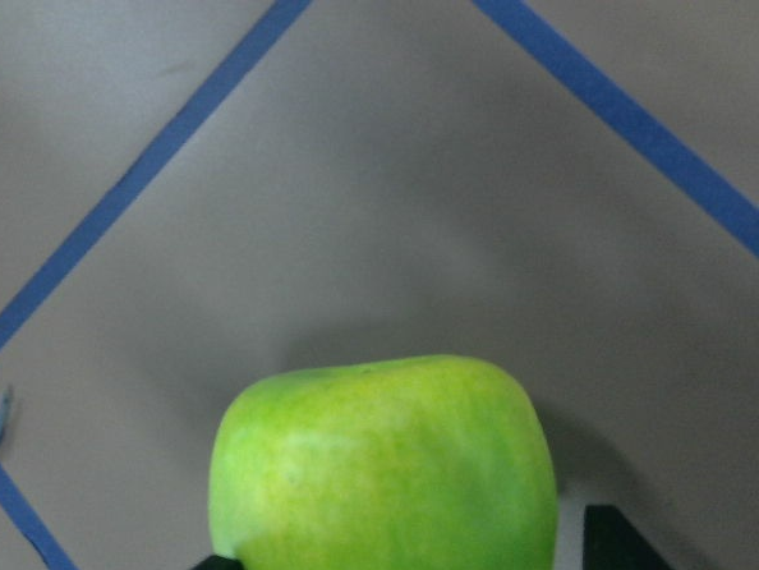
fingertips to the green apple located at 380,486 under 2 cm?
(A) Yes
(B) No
B
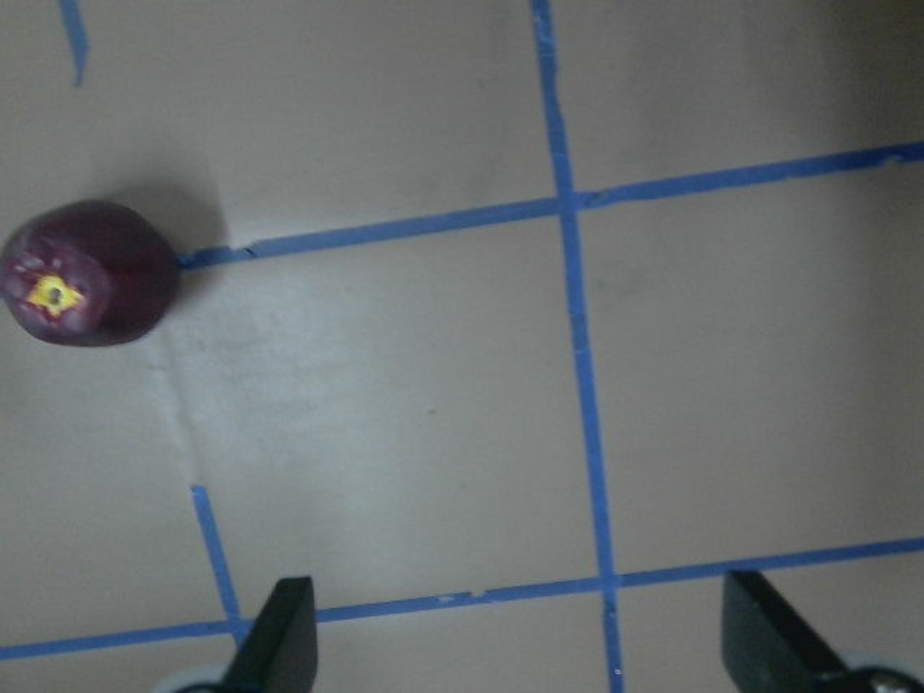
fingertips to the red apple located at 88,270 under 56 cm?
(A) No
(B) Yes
B
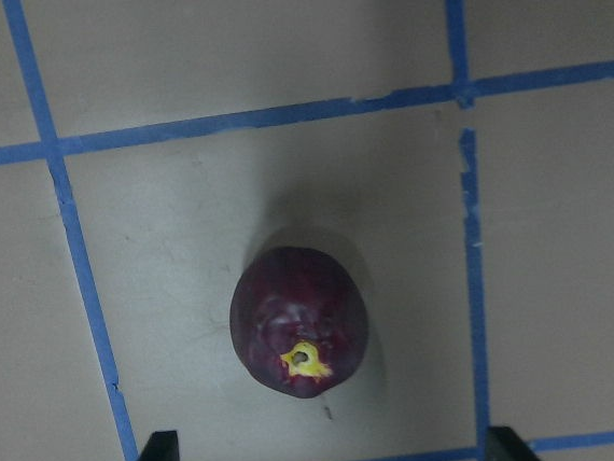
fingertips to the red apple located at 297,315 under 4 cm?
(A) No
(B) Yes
A
